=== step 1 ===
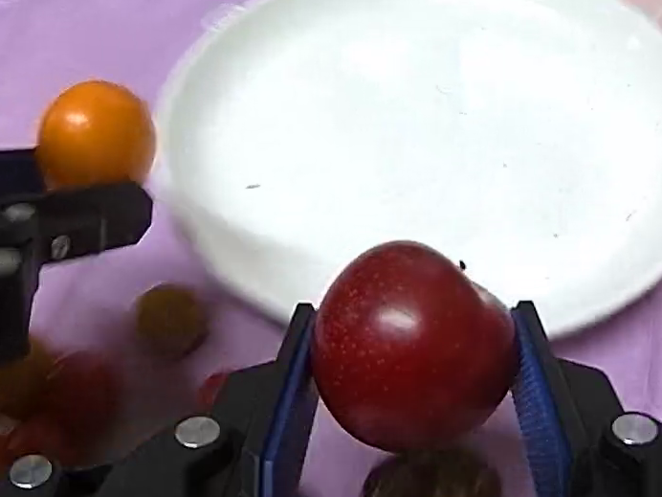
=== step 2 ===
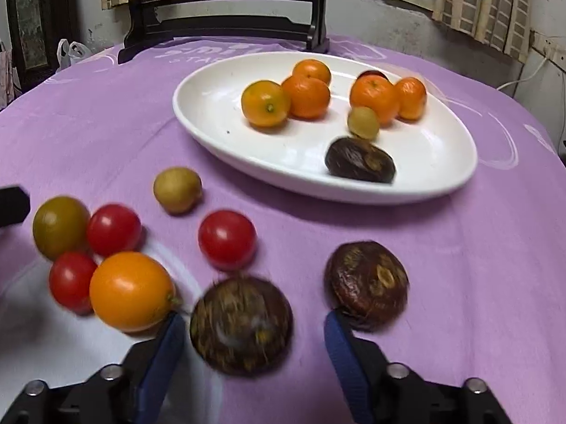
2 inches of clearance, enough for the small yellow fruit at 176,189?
yes
